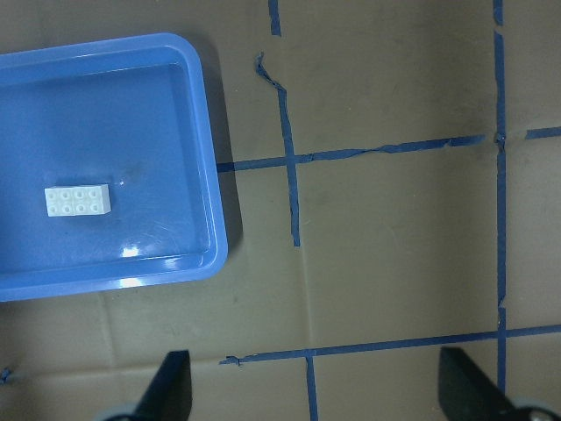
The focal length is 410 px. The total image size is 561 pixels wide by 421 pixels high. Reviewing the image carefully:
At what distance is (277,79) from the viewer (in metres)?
0.447

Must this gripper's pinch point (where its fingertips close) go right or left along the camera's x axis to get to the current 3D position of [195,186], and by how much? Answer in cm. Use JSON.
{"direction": "left", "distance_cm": 11.3}

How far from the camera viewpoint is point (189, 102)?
1.487 feet

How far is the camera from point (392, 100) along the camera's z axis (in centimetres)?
45.0

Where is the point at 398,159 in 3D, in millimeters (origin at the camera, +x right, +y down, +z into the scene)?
(131, -58, 462)

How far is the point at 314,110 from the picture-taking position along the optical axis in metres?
0.453

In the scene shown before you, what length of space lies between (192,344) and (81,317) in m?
0.141

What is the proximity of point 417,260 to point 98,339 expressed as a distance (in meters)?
0.405

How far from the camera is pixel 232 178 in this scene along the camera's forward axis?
1.538ft

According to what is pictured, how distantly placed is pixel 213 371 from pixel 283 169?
271mm

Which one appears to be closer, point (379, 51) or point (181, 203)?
point (379, 51)

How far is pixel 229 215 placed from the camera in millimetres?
477

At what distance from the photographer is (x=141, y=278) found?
0.462 metres

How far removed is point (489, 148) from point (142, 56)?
1.288ft

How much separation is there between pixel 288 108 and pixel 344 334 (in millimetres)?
280

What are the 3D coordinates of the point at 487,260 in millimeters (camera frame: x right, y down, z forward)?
(244, 59, 483)

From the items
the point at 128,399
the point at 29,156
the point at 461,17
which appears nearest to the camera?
the point at 461,17

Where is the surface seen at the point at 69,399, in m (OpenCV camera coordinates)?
(-0.276, 0.246, 0.527)

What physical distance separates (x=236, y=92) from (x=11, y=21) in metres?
0.256

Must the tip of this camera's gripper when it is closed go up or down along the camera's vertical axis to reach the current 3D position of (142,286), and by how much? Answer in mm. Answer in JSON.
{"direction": "down", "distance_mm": 29}

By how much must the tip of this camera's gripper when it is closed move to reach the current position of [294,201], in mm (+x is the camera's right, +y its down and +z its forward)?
(3, -68, 312)

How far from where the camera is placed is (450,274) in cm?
48.7

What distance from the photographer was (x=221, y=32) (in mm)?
439

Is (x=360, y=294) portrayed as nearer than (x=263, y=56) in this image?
No

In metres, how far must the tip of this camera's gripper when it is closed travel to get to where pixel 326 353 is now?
0.371

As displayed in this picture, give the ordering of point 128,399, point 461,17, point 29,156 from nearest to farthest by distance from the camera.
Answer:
point 461,17
point 29,156
point 128,399

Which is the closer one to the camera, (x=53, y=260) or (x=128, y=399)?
(x=53, y=260)
